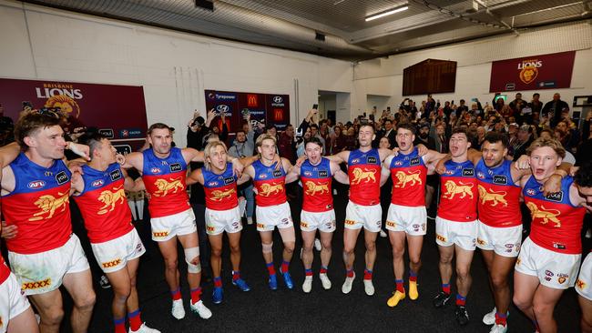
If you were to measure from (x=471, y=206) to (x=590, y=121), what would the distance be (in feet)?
18.9

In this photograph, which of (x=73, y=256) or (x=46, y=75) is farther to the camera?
(x=46, y=75)

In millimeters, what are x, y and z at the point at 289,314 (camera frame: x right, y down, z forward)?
(-84, 1813, 3322)

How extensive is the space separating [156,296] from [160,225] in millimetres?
1320

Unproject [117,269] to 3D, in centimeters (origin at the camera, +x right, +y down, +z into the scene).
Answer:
(-178, 103, 270)

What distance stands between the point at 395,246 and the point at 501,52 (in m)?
14.2

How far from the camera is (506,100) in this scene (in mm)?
13039

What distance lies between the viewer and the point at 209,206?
11.5ft

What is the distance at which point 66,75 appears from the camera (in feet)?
24.2

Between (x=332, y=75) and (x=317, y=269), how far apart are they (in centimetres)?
1170

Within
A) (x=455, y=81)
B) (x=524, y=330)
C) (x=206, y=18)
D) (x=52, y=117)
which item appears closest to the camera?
(x=52, y=117)

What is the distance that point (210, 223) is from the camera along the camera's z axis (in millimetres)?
3471

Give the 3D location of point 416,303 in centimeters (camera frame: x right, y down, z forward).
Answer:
(154, 175, 347)

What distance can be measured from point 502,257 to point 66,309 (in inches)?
207

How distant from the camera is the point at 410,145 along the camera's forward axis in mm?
3426

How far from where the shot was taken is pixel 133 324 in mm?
2955

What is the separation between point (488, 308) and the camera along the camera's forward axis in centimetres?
335

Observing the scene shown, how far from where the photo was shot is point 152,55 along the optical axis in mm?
8703

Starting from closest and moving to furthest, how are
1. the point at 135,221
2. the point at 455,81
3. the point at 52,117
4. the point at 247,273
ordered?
the point at 52,117 < the point at 247,273 < the point at 135,221 < the point at 455,81

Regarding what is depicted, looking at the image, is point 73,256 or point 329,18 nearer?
point 73,256

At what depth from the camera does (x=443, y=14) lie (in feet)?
31.9

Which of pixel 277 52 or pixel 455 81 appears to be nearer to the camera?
pixel 277 52

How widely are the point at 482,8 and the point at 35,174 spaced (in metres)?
12.1
